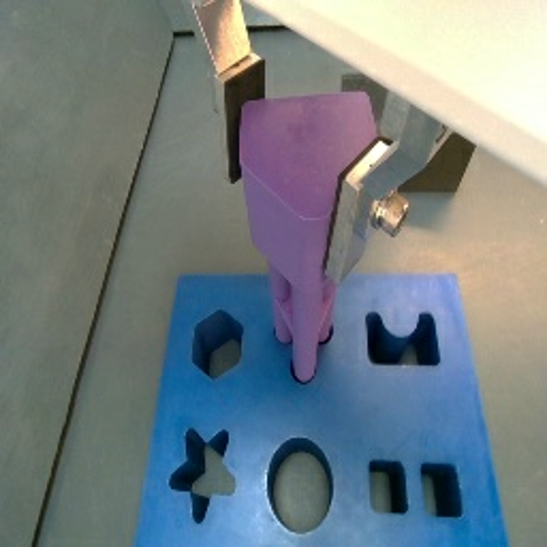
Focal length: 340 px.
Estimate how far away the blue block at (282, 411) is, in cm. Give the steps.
Physical span ≈ 22.6 cm
Edges: (157, 411), (481, 411)
Span in the image = 481 − 157 = 324 px
Depth = focal length × physical span / span in the image = 340 × 22.6 / 324 = 23.7 cm
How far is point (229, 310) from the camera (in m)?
0.271
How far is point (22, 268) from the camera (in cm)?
29.6
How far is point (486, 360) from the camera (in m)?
0.281
